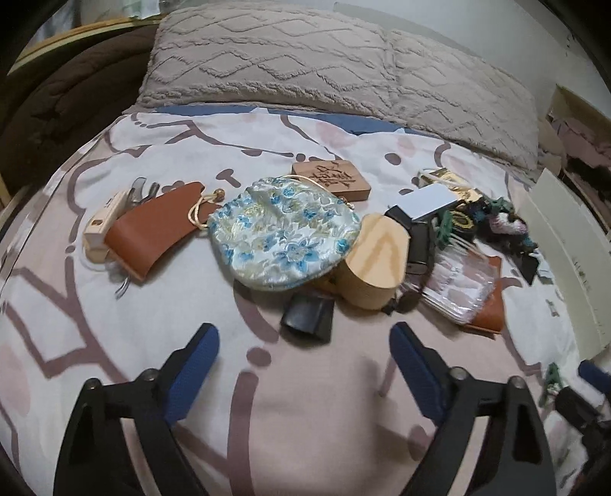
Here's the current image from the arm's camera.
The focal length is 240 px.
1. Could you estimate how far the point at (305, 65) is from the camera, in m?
Around 0.390 meters.
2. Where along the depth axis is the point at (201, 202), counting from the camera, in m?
About 0.181 meters from the camera.
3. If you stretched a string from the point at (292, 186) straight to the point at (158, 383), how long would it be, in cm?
Around 16.2 centimeters.
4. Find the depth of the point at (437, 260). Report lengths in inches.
I'd say 7.1 inches.
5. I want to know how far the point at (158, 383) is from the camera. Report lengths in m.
Close to 0.062 meters.
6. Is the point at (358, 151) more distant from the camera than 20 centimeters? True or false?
True.
